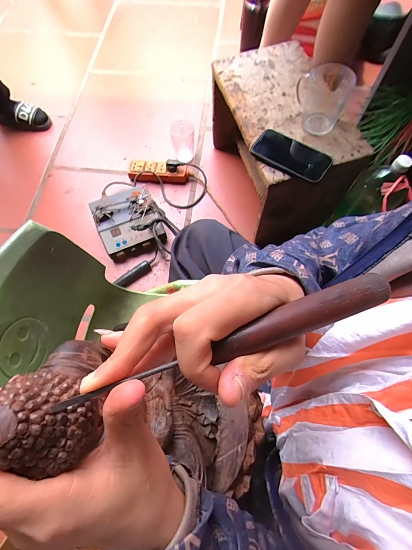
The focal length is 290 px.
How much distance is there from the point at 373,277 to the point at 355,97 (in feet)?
2.545

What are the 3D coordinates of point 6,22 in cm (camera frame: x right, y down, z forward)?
(-81.6, -103.4, 117.4)

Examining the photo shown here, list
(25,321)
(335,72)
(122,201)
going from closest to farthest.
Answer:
1. (25,321)
2. (335,72)
3. (122,201)

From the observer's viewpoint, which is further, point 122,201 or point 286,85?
point 122,201

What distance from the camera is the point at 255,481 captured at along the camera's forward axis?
0.449 metres

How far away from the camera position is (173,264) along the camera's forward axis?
61.4 centimetres

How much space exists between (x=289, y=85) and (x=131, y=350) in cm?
75.6

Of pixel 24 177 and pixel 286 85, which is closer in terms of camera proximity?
pixel 286 85

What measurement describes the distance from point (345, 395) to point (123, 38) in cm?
148.7

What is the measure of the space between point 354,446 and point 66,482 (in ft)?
0.654

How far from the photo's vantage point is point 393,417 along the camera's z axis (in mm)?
194

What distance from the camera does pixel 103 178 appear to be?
0.948 m

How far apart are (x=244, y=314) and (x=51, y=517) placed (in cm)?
12.5

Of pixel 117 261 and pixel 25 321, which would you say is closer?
pixel 25 321

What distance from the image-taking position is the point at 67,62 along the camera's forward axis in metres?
1.100

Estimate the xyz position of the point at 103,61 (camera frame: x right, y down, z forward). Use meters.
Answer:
(-0.422, -0.875, 1.176)

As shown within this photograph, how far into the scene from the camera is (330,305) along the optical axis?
0.515 ft

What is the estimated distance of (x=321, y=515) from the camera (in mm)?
218

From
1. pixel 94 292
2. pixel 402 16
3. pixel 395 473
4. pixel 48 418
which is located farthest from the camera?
pixel 402 16

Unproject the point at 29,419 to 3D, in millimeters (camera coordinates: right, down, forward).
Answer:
(-78, 64, 127)

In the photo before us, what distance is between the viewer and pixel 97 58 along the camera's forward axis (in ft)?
3.783

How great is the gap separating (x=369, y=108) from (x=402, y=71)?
0.307ft

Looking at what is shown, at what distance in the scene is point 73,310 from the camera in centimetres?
42.7
